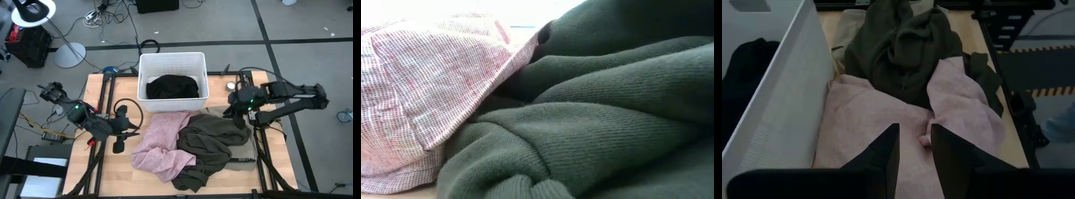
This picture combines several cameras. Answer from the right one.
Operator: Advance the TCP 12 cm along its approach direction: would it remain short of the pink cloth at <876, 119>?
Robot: yes
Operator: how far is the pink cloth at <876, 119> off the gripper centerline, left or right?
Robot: 5.2 cm left, more or less.
